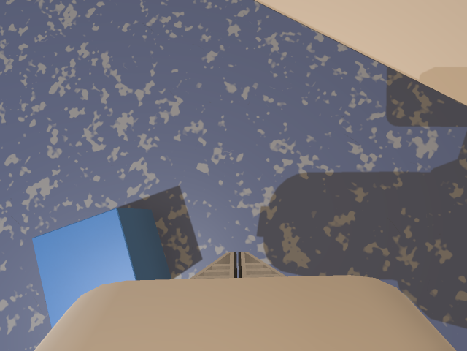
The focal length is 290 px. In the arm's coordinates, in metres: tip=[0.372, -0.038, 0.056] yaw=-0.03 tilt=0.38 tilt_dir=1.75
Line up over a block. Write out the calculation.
Block: at (98, 256)
Where the gripper would land: (244, 244)
Gap right in the image ≈ -0.075 m
Gap up in the image ≈ 0.001 m
Image right, in the arm's axes = (cos(yaw), sin(yaw)) = (cos(-0.03), sin(-0.03)) = (1.000, -0.030)
Image up, in the arm's axes = (-sin(yaw), cos(yaw)) = (0.030, 1.000)
Move = gap right * image right + gap up * image up = -0.075 * (1.000, -0.030) + 0.001 * (0.030, 1.000) = (-0.075, 0.003) m
Target = tip + move = (0.372, -0.038) + (-0.075, 0.003) = (0.297, -0.035) m
Length of the move = sqrt((-0.075)^2 + 0.003^2) = 0.075 m
Lined up already (within 0.02 m)? 0.075 >= 0.02, so no
